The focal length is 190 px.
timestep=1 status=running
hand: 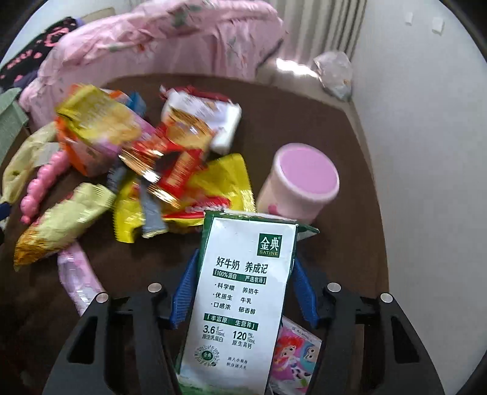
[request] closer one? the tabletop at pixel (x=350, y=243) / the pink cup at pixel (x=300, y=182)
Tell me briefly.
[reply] Looks like the pink cup.
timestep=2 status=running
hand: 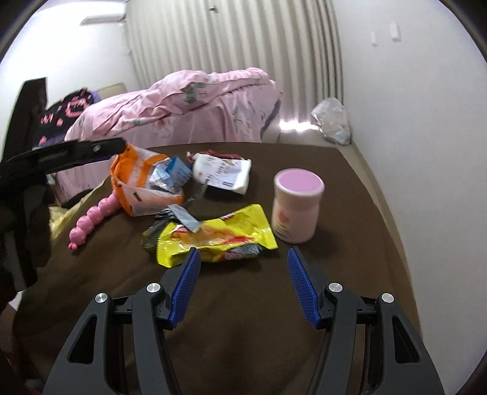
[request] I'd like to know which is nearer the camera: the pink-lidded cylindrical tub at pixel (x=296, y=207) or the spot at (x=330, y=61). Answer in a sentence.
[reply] The pink-lidded cylindrical tub at pixel (x=296, y=207) sits closer.
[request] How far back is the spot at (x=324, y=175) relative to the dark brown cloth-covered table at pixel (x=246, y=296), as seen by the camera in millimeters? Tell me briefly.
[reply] Just about 157 mm.
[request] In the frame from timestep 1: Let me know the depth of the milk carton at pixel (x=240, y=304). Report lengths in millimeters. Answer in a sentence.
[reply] I'd estimate 85 mm.
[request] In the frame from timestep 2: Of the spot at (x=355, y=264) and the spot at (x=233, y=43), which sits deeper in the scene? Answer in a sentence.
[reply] The spot at (x=233, y=43) is more distant.
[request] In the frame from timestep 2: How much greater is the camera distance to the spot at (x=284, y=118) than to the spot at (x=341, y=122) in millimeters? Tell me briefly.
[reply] 625 mm farther.
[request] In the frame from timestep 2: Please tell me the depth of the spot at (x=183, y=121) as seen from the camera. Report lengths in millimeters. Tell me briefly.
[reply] 490 mm or so.
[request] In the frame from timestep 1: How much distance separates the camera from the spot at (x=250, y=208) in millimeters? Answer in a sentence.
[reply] The depth is 163 mm.
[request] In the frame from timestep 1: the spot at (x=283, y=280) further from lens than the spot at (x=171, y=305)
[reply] Yep
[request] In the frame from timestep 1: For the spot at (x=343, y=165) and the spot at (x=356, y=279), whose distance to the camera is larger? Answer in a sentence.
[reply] That would be the spot at (x=343, y=165).
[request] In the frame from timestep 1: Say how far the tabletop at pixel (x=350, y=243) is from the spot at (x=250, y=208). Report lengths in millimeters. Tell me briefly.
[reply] Estimated: 110 mm.
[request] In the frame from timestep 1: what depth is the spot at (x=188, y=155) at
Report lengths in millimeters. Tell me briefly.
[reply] 144 mm.
